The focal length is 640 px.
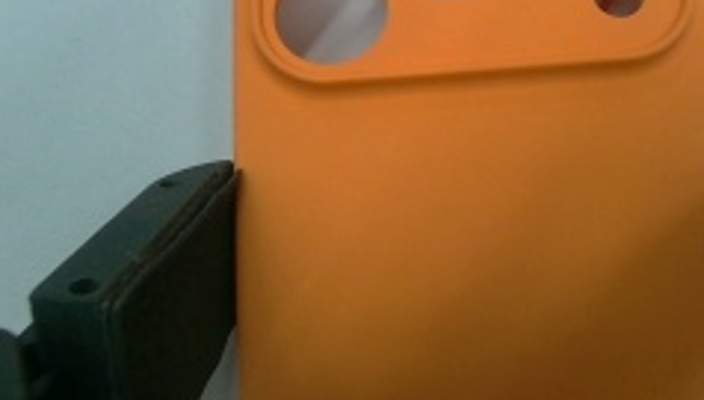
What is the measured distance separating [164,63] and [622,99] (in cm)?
7.6

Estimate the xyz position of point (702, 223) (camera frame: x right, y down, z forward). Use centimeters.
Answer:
(4.6, 0.3, 8.0)

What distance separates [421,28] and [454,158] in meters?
0.018

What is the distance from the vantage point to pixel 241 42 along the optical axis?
9.0cm

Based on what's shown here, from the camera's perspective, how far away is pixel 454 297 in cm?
8.3

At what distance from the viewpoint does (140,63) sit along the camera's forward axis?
11.5 cm

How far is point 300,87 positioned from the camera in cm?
8.8

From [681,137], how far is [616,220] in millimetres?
14

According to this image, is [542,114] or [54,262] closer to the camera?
[542,114]

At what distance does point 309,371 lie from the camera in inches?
3.32

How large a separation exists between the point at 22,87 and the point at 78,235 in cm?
2.9

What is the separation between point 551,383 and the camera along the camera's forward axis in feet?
0.262

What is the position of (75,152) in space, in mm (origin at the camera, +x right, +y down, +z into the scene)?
(-46, -8, 113)

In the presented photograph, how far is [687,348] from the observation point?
0.078 m

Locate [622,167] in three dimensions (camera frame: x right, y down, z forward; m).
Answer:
(0.036, -0.004, 0.081)

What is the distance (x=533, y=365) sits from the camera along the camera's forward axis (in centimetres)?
8.0

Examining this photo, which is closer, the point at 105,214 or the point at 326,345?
the point at 326,345

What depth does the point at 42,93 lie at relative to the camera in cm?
11.6

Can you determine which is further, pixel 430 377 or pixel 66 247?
pixel 66 247

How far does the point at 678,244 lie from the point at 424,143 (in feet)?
0.117
